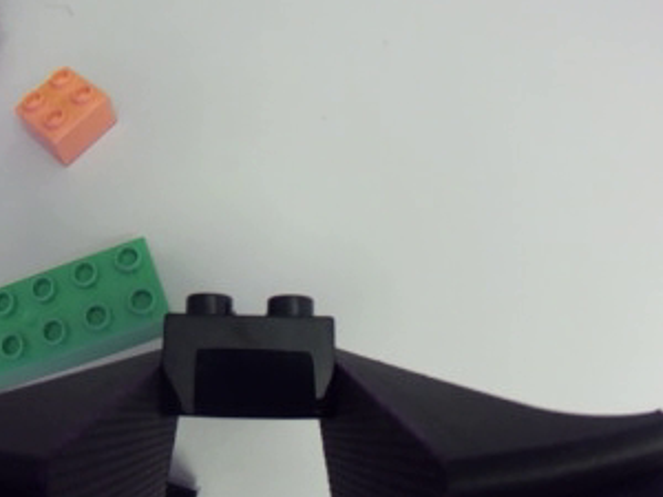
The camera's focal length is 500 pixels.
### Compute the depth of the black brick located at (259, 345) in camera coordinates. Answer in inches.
approx. 3.8 inches

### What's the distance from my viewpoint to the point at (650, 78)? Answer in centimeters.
approx. 28.5 centimeters

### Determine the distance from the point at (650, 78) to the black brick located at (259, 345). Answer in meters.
approx. 0.334 meters

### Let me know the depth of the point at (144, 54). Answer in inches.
approx. 8.7 inches

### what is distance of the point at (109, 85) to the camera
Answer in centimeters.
approx. 21.1 centimeters

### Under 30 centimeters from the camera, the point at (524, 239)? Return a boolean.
true

